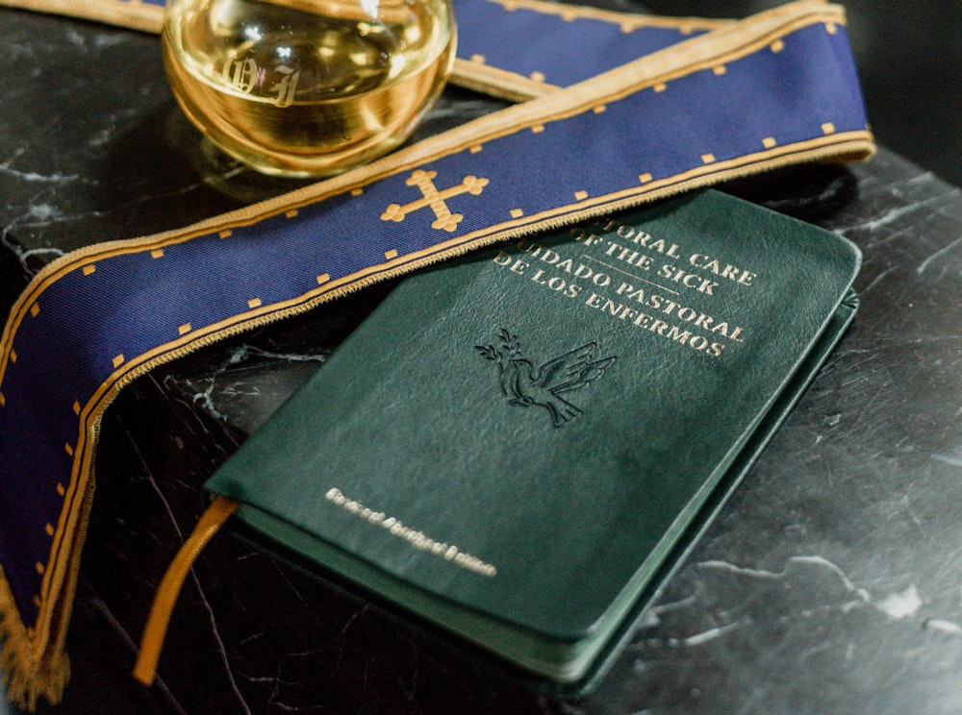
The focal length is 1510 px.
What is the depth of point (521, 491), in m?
0.359
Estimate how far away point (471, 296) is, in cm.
40.5
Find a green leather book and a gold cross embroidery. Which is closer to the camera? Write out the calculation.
Green leather book: at (548, 422), depth ≈ 37.3 cm
Gold cross embroidery: at (435, 199), depth ≈ 43.3 cm
Depths: 37.3 < 43.3
Closer to the camera: green leather book
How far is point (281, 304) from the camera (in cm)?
40.8
